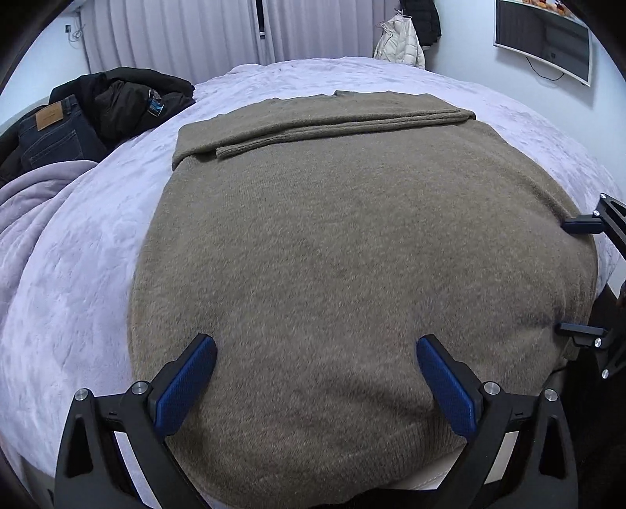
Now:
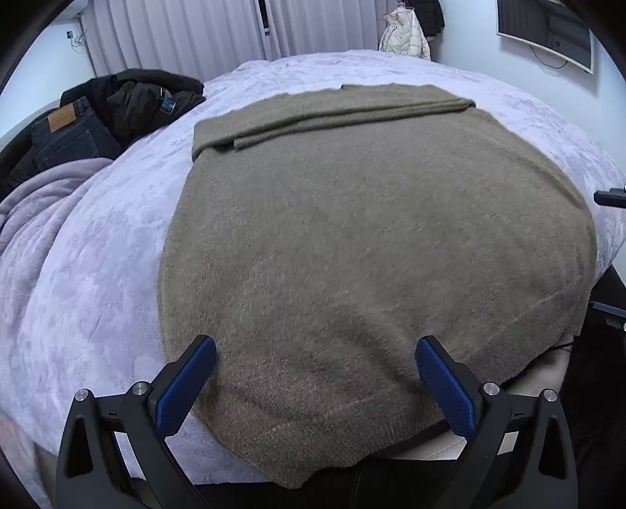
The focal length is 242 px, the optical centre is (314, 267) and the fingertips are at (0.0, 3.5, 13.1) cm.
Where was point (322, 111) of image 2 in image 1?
[313, 119]
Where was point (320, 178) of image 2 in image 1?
[309, 199]
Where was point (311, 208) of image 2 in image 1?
[297, 238]
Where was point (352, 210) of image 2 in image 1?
[344, 239]
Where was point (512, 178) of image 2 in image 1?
[517, 200]
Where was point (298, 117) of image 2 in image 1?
[287, 124]
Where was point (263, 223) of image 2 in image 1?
[243, 257]
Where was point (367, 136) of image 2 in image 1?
[361, 149]
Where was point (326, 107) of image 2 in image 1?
[318, 115]
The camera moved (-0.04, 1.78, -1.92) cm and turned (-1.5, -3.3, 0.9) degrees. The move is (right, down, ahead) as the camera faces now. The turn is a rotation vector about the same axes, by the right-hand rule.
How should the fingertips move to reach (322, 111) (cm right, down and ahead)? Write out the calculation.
In image 1: (313, 119)
Lens distortion: too large to triangulate
Depth ≈ 24.3 cm
Right of the camera ≈ 0.9 cm
Down from the camera ≈ -18.4 cm
Offset = (right, down, depth) − fingertips = (0.9, -18.4, 24.3) − (0.0, 3.5, 13.1) = (0.9, -21.9, 11.2) cm
Between the fingers? no
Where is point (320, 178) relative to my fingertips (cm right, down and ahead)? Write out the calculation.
In image 1: (309, 199)
Lens distortion: too large to triangulate
Depth ≈ 17.2 cm
Right of the camera ≈ 0.4 cm
Down from the camera ≈ -6.6 cm
Offset = (right, down, depth) − fingertips = (0.4, -6.6, 17.2) − (0.0, 3.5, 13.1) = (0.4, -10.1, 4.1) cm
Between the fingers? no
